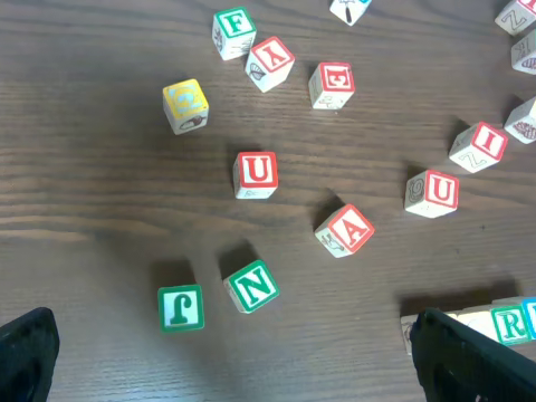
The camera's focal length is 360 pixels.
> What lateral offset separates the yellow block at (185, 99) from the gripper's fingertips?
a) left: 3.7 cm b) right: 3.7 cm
a) left: 3.7 cm
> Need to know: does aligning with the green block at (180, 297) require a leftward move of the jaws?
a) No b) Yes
b) Yes
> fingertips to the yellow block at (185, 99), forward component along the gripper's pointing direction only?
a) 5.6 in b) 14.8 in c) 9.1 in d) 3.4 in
c) 9.1 in
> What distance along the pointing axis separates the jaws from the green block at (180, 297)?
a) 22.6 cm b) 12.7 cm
b) 12.7 cm
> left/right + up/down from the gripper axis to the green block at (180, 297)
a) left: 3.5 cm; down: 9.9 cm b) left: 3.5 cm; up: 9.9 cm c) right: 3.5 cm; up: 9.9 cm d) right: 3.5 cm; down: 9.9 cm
a) left: 3.5 cm; down: 9.9 cm
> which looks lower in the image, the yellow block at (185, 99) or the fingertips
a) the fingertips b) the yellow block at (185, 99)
a) the fingertips
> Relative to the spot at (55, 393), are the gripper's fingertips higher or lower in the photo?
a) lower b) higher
b) higher
